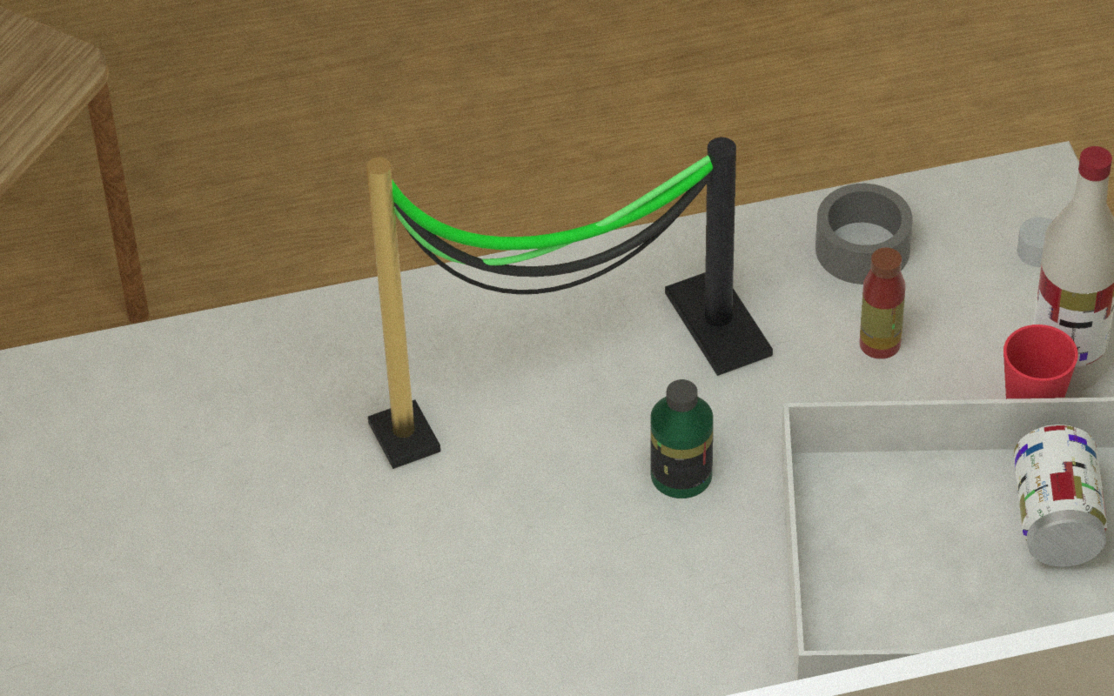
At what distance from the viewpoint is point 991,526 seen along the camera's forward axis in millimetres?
3203

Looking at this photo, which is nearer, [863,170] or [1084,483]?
[1084,483]

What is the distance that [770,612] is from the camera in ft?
10.322

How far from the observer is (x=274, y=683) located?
3.107 m

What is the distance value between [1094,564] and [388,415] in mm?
711

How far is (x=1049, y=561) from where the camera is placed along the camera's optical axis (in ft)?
10.356

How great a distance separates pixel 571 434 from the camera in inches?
129.70

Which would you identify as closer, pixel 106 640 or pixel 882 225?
pixel 106 640

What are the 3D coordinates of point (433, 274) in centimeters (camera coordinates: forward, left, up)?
(343.8, 12.8, 7.7)

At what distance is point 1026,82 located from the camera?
177.69 inches

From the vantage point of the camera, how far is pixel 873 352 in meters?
3.344

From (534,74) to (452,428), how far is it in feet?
4.355

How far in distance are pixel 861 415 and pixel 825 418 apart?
35mm

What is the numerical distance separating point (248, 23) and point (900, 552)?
1759mm

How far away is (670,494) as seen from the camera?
10.619ft

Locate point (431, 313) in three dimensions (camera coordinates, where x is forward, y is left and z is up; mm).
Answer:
(3403, 130, 35)
